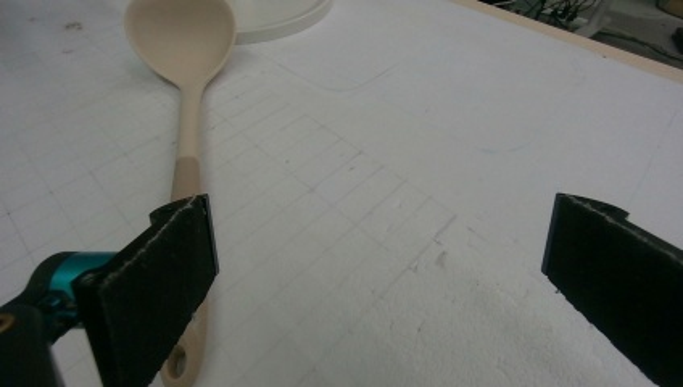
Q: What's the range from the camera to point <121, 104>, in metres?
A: 0.281 m
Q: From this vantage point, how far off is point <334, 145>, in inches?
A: 9.9 in
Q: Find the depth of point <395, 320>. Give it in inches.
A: 6.8 in
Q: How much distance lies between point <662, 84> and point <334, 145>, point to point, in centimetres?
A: 28.8 cm
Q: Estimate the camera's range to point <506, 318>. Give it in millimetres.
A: 172 mm
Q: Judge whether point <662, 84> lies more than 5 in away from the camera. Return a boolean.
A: true
